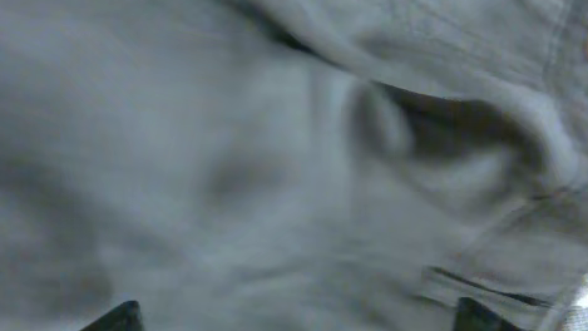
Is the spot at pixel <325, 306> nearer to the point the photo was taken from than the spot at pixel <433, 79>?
no

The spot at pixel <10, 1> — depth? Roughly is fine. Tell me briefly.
Around 10 cm.

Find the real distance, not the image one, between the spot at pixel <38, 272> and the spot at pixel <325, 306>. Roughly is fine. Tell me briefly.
About 8 cm apart.

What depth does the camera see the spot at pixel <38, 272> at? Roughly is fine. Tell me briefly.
Close to 11 cm.

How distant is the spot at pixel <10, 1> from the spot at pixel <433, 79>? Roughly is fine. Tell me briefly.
approx 11 cm

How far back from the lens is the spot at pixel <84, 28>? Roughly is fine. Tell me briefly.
I'd say 10 cm.

